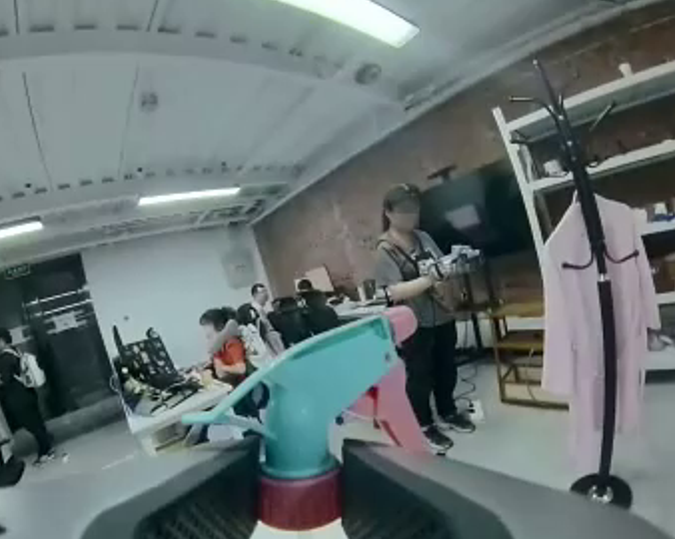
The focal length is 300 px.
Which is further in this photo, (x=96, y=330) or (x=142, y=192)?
(x=96, y=330)

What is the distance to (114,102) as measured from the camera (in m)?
1.885

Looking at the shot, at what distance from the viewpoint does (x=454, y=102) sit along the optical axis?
291.4 centimetres

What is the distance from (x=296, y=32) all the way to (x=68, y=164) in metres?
2.479

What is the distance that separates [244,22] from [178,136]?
1.480 m

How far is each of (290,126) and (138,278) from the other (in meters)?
3.439

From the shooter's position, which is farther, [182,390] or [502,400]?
[502,400]

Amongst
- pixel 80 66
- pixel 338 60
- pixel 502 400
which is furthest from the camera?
pixel 338 60

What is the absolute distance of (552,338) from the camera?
0.973m

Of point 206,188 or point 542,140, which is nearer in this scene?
point 542,140

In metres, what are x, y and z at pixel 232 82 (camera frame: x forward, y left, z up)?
(2.317, 0.863, 1.642)

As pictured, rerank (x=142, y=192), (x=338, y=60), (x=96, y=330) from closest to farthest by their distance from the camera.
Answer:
(x=338, y=60), (x=142, y=192), (x=96, y=330)

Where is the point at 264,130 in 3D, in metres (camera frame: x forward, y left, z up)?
(3.347, 0.825, 1.652)

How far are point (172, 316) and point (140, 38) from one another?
166.44 inches

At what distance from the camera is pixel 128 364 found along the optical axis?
1.515 meters

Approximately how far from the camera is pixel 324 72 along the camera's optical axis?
245.2 centimetres

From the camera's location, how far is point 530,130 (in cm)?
210.1

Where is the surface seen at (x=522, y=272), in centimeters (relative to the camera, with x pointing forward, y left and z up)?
(256.5, -167.7, -0.3)

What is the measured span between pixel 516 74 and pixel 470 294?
2.134m

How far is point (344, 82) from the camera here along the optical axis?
2571mm

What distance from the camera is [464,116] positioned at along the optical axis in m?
2.876

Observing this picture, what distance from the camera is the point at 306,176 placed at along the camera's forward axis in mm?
4627

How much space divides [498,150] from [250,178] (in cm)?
325.7
